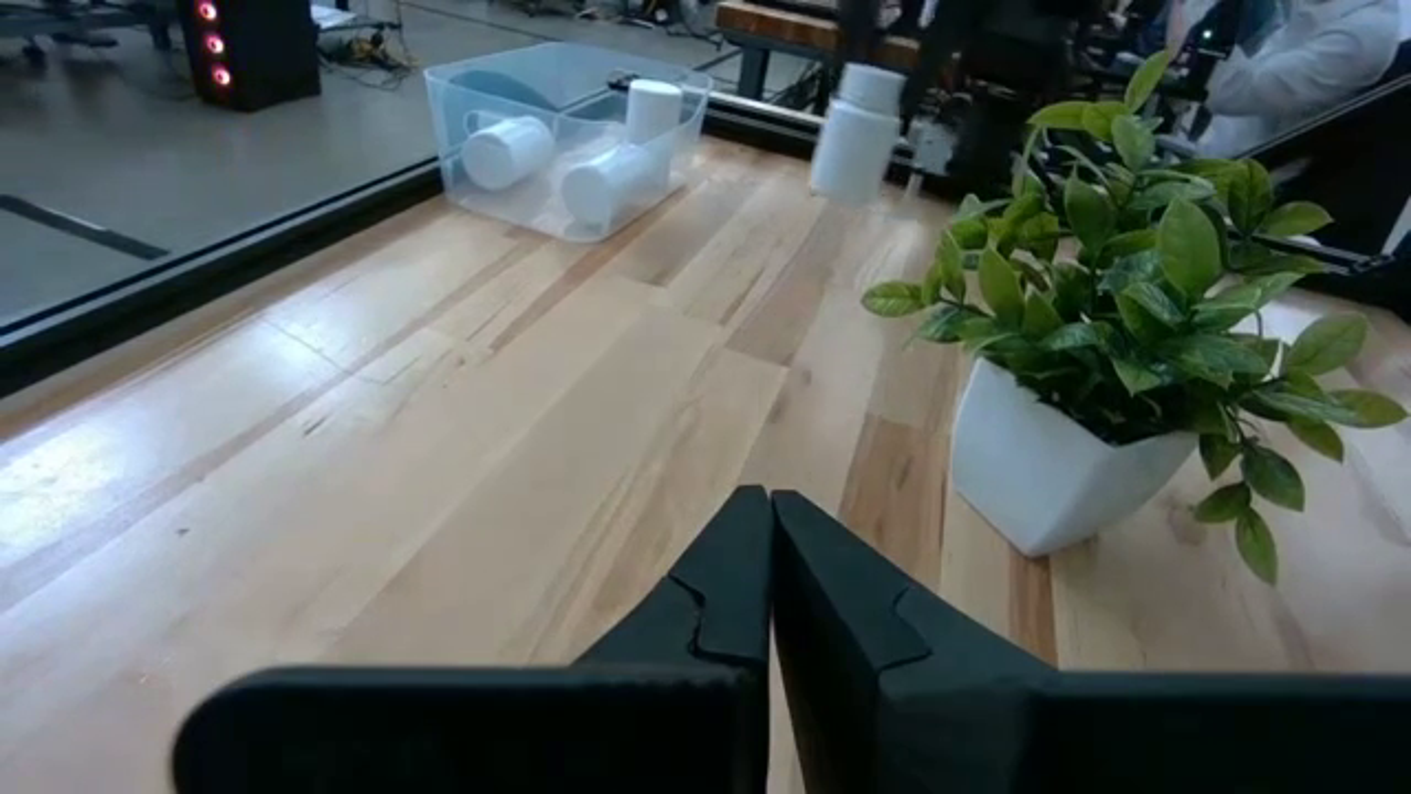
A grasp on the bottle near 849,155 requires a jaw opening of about 4.2 cm.
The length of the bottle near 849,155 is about 7.5 cm.
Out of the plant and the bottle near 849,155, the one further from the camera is the bottle.
